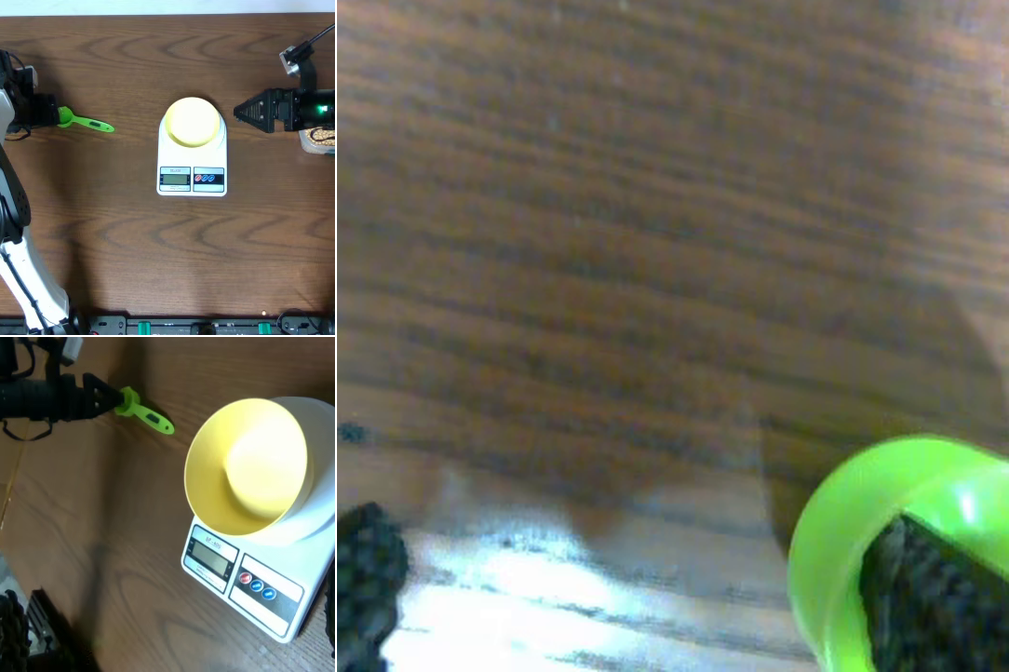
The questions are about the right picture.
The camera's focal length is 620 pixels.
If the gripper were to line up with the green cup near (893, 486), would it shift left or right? Right
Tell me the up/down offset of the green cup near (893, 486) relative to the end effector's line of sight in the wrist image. 0.8 cm up
